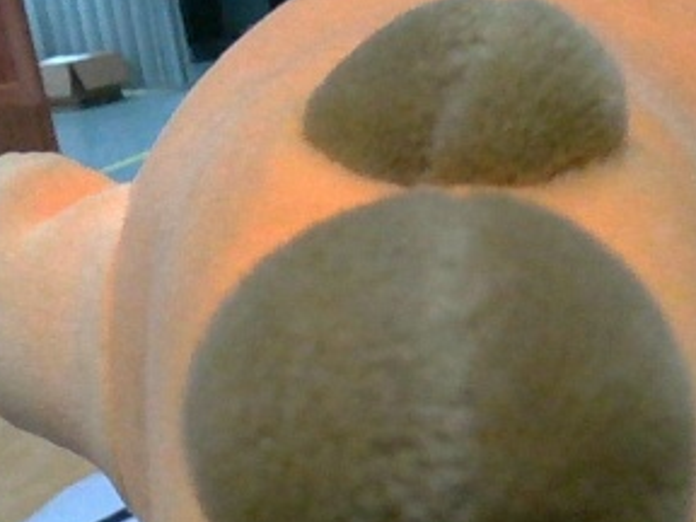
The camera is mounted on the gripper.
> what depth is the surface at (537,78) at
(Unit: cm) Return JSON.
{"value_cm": 6.4}
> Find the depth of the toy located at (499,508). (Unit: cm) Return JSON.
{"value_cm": 5.1}
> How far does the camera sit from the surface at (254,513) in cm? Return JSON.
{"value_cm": 5.4}
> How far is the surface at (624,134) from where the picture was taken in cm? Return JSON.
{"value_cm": 6.9}
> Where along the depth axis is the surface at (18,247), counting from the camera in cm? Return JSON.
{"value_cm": 13.6}
